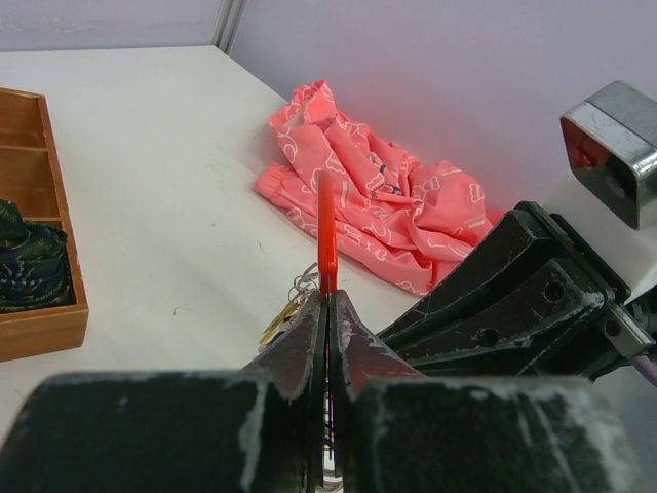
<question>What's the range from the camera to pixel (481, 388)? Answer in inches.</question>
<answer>1.3in.</answer>
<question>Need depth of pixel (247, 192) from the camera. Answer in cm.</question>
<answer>52.0cm.</answer>
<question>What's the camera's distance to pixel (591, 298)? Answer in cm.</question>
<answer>14.7cm.</answer>
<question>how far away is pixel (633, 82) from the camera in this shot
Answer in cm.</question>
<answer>59.4cm.</answer>
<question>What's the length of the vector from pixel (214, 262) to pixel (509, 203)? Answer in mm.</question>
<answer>574mm.</answer>
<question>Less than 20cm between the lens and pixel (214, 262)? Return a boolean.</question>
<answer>False</answer>
